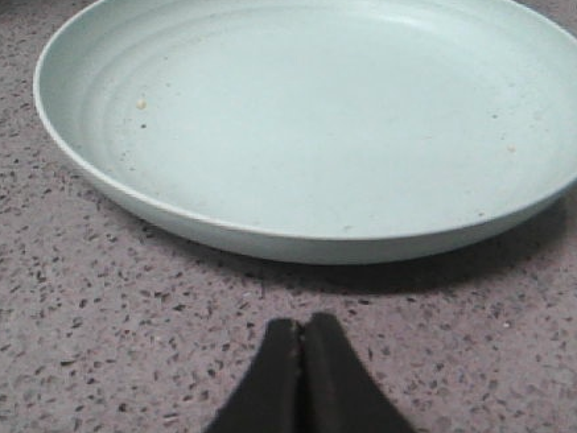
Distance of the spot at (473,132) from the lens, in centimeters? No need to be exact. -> Approx. 24 centimeters
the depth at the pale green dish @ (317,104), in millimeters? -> Approx. 260 millimeters
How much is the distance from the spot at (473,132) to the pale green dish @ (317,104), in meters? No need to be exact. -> Approx. 0.06 meters
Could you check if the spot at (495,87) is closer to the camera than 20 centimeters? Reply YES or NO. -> NO
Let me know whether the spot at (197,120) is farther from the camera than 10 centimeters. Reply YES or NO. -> YES
